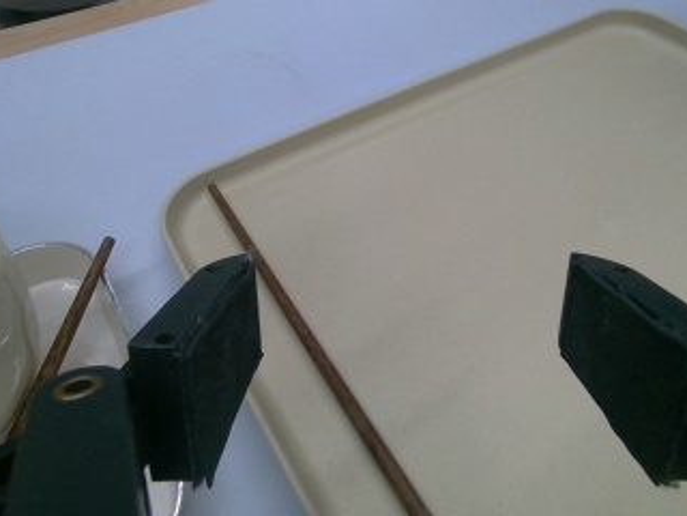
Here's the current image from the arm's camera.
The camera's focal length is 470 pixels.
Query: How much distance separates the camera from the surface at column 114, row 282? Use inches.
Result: 8.7 inches
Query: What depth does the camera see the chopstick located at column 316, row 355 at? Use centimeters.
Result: 18.8 centimeters
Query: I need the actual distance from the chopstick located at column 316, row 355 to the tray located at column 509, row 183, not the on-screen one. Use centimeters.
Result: 14.3 centimeters
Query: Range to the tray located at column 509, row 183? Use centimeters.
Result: 25.0 centimeters
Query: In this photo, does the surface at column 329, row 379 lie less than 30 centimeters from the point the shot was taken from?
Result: Yep
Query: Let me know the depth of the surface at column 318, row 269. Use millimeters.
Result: 219 millimeters
